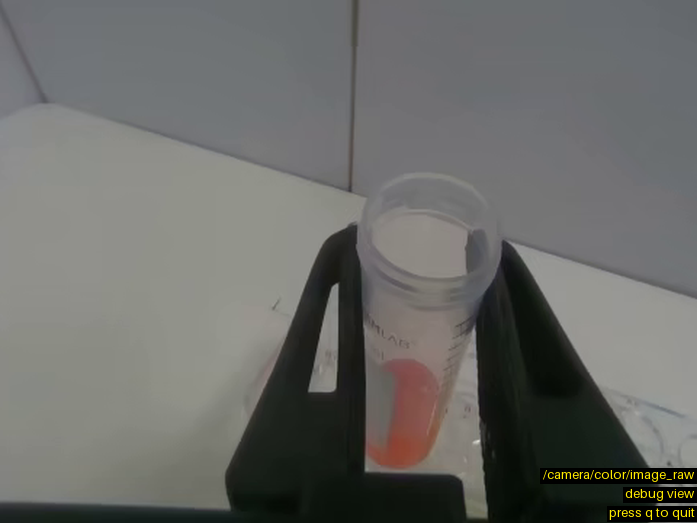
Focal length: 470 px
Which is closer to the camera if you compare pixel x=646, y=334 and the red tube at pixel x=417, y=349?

the red tube at pixel x=417, y=349

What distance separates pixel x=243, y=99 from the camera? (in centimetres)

44.5cm

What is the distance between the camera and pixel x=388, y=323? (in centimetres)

11.2cm

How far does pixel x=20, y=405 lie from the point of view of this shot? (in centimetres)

30.0cm

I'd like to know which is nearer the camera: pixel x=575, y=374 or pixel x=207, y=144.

pixel x=575, y=374

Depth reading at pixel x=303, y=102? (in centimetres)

41.9cm

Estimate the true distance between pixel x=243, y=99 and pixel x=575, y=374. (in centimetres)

42.6cm

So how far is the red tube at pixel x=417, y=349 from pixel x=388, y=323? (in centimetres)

1.1cm

